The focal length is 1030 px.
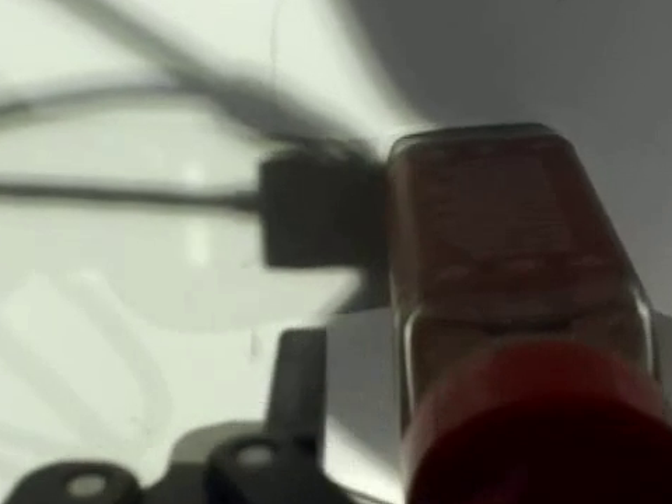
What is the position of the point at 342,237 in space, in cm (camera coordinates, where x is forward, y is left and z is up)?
(25.0, -0.2, 0.4)

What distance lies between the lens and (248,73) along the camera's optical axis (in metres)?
0.23

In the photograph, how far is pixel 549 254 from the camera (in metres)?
0.18

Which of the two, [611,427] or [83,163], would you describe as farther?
[83,163]

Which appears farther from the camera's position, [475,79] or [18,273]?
[18,273]

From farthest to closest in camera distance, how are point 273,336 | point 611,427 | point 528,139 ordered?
1. point 273,336
2. point 528,139
3. point 611,427

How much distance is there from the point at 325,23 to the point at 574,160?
0.202 ft

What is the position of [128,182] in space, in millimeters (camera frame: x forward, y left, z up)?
(245, 49, 17)

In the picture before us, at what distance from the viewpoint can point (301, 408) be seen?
133 mm

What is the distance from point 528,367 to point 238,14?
11.3 centimetres

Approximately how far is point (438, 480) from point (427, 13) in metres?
0.11

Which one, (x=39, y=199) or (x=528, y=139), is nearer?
(x=528, y=139)

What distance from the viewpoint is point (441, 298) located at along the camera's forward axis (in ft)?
0.56

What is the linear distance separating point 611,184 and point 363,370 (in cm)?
8.0

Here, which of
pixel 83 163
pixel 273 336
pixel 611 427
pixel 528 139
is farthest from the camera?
pixel 273 336

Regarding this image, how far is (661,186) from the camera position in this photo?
242mm

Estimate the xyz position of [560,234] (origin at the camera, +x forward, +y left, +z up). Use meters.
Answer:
(0.183, -0.040, 0.003)

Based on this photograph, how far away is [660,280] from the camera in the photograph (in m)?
0.25

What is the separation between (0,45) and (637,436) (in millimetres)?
162

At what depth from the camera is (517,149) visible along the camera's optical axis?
215 mm

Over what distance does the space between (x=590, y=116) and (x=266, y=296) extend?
0.09 meters

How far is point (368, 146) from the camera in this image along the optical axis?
238mm

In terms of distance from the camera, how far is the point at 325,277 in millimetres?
256
